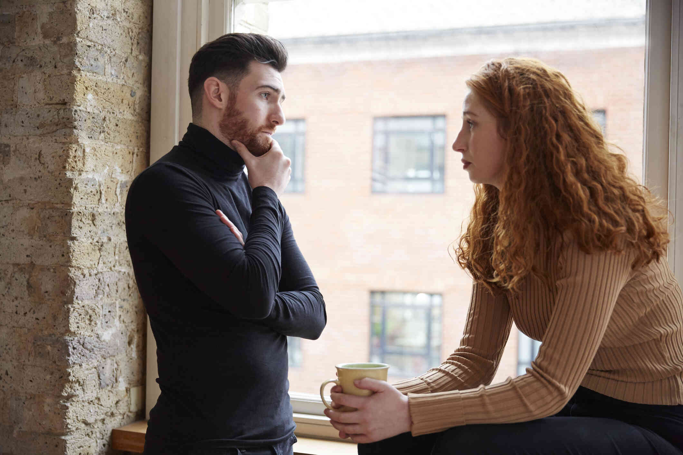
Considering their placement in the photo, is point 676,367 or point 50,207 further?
point 50,207

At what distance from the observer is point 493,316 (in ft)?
4.57

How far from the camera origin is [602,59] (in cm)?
786

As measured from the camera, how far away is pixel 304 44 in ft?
23.9

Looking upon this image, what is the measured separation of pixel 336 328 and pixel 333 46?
4.39 meters

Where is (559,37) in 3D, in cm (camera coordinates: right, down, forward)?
(260, -227, 693)

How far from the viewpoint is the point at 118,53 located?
194 cm

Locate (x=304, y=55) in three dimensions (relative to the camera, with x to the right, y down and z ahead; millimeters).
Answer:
(-440, -2026, 6836)

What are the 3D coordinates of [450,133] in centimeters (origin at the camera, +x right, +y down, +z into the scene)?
(171, -148, 915)

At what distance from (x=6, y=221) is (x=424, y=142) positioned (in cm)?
799

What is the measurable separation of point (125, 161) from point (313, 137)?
7.63 m

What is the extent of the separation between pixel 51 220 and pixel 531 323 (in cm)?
142

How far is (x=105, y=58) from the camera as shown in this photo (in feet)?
6.18

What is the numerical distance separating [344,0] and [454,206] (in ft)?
21.7

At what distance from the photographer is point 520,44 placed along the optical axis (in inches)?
270

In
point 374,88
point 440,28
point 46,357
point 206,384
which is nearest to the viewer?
point 206,384

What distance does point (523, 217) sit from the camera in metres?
1.17

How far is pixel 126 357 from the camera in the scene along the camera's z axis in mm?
1986

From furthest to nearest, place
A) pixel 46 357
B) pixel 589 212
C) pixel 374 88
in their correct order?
pixel 374 88, pixel 46 357, pixel 589 212

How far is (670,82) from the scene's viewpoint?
5.40 feet

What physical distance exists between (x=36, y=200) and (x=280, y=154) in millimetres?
870

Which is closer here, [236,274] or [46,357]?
[236,274]

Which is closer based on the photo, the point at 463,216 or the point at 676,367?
the point at 676,367
